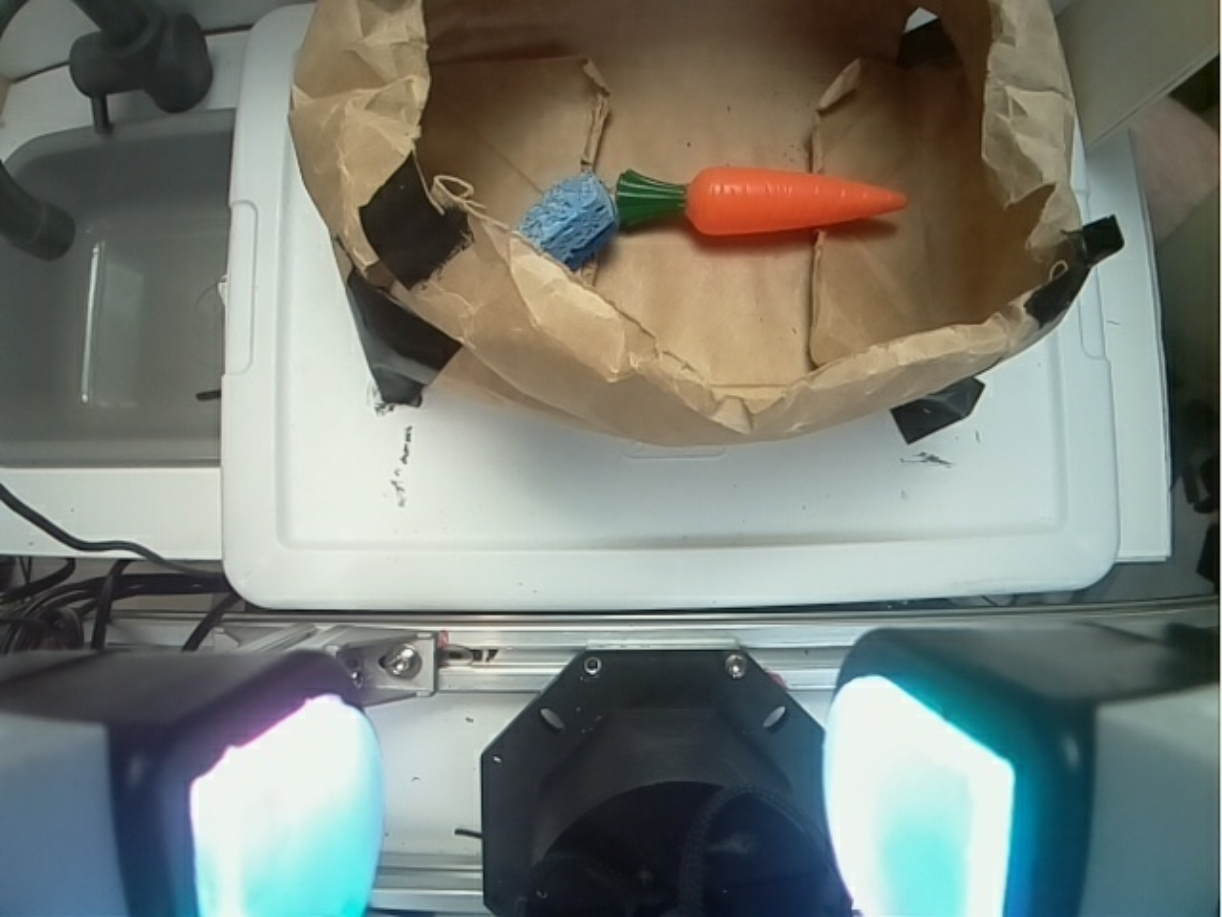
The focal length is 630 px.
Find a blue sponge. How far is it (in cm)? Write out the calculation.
Position in the image: (569, 224)
Edge pixels: (546, 192), (601, 248)
Apparent span = sqrt((601 - 546)^2 + (248 - 192)^2) = 78 px
True span ≈ 3.3 cm
Depth = focal length * true span / apparent span = 630 * 3.3 / 78 = 26.7 cm
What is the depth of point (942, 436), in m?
0.279
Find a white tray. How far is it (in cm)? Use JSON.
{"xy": [451, 505], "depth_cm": 28.0}
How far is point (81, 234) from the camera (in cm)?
31.1
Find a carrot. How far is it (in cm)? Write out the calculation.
Position in the image: (728, 201)
Edge pixels: (617, 200), (905, 200)
Apparent span = 905 - 617 = 288 px
True span ≈ 12.4 cm
Depth = focal length * true span / apparent span = 630 * 12.4 / 288 = 27.1 cm
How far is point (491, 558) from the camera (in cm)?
27.8
